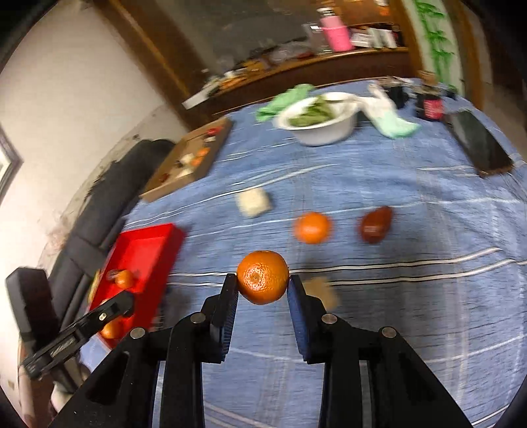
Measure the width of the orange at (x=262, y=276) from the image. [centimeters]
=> 3.0 centimeters.
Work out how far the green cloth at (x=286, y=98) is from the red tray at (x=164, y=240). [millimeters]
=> 458 millimeters.
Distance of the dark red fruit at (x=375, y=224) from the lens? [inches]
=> 6.3 inches.
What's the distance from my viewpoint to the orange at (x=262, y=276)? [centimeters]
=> 11.0 centimeters.
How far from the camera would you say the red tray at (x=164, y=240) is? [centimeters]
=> 28.9 centimeters.
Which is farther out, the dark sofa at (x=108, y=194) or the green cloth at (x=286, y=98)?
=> The dark sofa.
